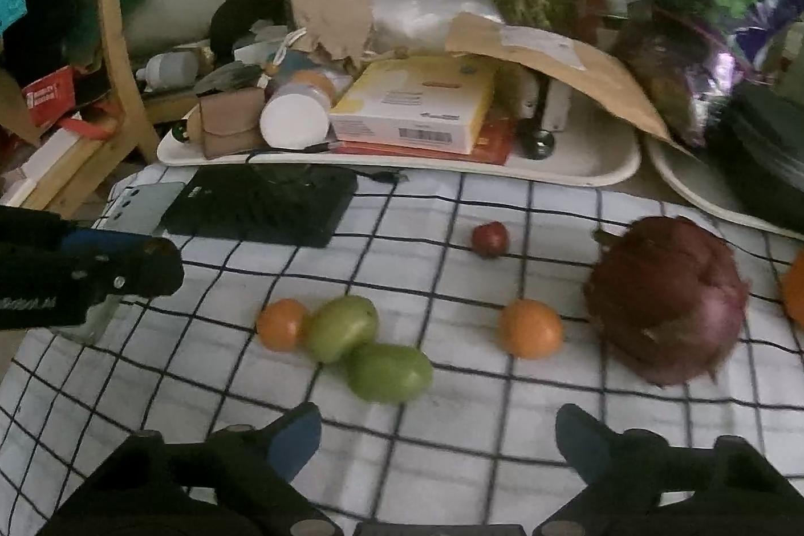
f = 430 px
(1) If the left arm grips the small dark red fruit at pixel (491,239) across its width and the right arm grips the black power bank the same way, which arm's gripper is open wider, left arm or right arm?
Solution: Right arm
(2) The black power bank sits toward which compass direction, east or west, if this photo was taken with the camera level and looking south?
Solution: East
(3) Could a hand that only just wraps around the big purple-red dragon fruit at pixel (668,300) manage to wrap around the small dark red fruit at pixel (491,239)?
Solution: Yes
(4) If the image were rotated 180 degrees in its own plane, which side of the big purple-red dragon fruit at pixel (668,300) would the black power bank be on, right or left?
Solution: Right
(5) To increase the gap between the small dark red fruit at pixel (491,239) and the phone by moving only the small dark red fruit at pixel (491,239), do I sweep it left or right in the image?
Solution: Right
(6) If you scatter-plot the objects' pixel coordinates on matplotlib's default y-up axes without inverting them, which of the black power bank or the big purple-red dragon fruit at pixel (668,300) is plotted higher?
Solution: The big purple-red dragon fruit
